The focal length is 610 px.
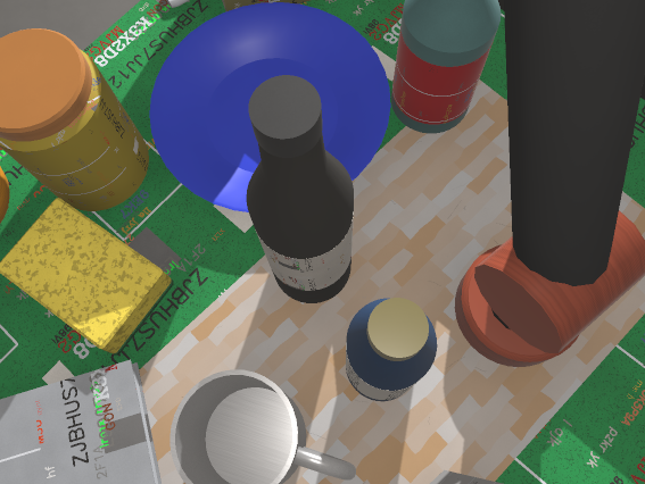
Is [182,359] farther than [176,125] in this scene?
No

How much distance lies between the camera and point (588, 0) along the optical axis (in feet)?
0.610

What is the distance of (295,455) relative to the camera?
345 millimetres

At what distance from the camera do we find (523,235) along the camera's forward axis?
305mm

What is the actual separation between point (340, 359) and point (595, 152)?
0.255 m

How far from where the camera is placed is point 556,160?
24.5 cm

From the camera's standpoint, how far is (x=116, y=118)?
0.423m

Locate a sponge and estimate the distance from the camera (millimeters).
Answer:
(85, 276), 435 millimeters

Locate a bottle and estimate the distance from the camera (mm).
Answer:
[299, 192], 293 mm

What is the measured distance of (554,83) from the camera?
0.705 ft

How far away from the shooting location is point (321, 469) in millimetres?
350

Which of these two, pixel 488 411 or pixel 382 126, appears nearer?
pixel 488 411

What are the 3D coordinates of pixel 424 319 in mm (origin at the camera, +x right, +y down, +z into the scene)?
(51, 39, 302)

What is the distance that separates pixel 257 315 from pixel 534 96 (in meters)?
0.285

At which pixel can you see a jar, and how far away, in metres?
(57,118), 0.369 metres

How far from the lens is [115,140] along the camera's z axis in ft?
1.401

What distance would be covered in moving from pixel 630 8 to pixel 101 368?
0.386m

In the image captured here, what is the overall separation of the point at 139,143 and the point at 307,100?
10.33 inches

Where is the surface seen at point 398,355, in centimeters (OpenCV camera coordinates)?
(3.7, 5.5, 29.7)
